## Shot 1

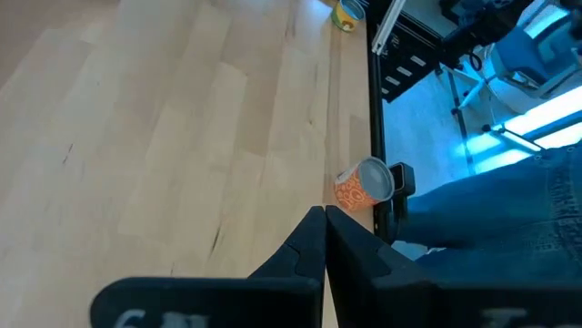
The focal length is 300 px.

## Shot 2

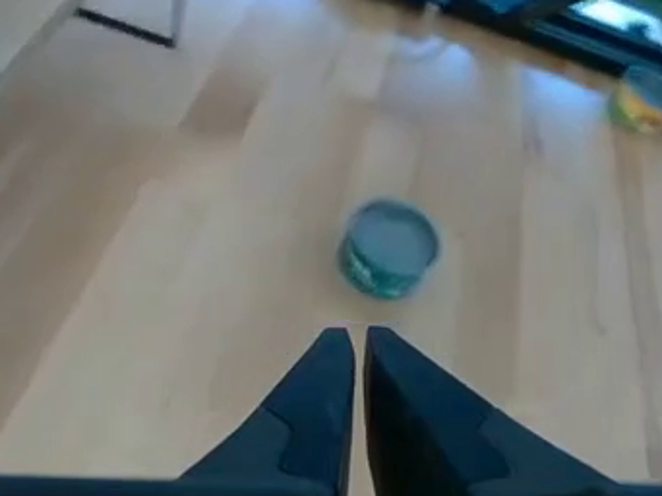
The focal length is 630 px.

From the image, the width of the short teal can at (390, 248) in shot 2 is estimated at 63 mm.
